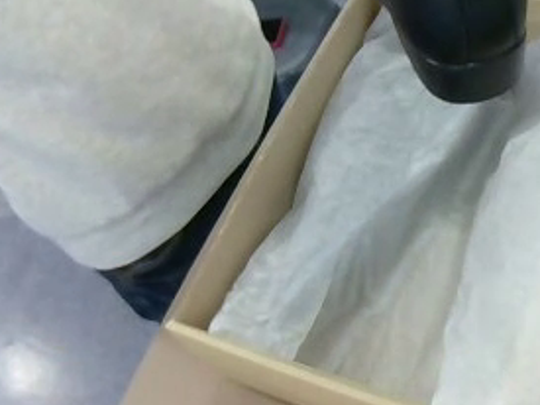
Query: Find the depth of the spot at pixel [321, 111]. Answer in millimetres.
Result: 559 millimetres from the camera.
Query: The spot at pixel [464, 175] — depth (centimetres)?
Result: 56.2 centimetres, roughly.
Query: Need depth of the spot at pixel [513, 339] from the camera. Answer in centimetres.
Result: The camera is 37.2 centimetres from the spot at pixel [513, 339].
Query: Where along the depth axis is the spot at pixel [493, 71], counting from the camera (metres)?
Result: 0.361 metres.
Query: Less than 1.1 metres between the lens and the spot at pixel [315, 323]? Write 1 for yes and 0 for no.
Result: 1
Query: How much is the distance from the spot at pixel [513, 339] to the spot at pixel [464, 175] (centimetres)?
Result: approx 21.4 centimetres
